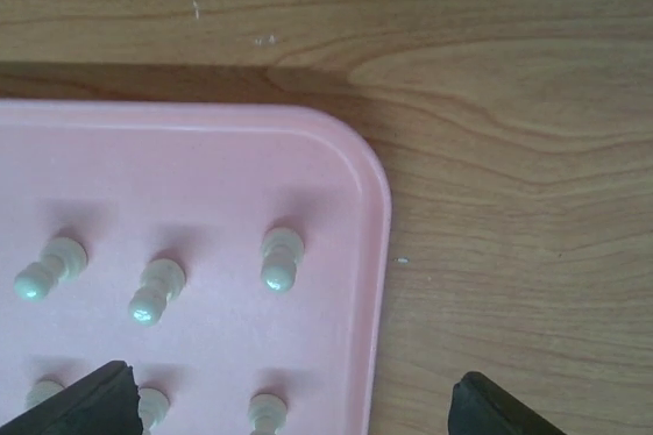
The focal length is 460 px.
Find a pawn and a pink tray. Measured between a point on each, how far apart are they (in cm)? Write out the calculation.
Pawn: at (63, 258), depth ≈ 16.2 cm
Pink tray: at (143, 179), depth ≈ 15.9 cm
Difference across the image ≈ 4.1 cm
Depth difference = 16.2 − 15.9 = 0.3 cm
Total distance = √(difference across the image² + depth difference²) = √(4.1² + 0.3²) = 4.1 cm
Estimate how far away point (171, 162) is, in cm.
15.6
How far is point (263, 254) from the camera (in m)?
0.16
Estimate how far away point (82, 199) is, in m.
0.16
